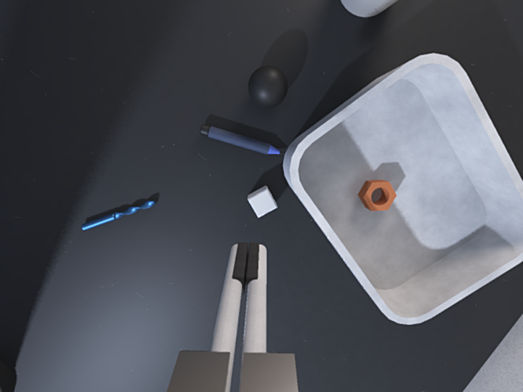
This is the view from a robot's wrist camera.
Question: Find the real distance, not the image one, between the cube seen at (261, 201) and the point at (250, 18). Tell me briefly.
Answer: Estimated: 7.4 inches.

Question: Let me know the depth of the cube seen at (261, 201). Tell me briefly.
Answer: It's 11.0 inches away.

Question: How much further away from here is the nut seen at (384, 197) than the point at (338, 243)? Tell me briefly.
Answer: Something like 1.5 inches.

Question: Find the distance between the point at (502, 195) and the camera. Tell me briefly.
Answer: Around 10.7 inches.

